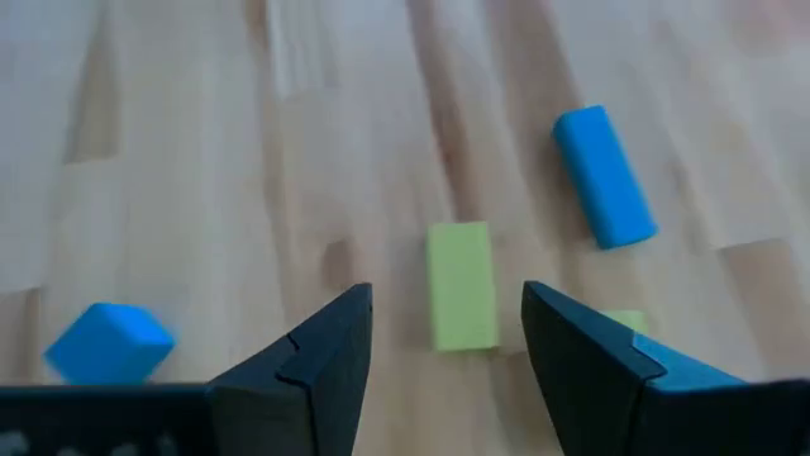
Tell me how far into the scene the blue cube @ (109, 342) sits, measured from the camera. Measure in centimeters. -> Looks like 17.6 cm.
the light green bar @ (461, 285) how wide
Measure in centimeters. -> I'd say 3.1 cm.
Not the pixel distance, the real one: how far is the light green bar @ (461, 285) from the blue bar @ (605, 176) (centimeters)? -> Roughly 9.3 cm in a straight line.
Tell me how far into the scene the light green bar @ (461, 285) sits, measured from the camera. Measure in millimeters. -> The depth is 197 mm.
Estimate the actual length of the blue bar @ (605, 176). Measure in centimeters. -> It's 7.5 cm long.
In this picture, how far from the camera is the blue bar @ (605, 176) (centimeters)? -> Somewhere near 20.7 cm.
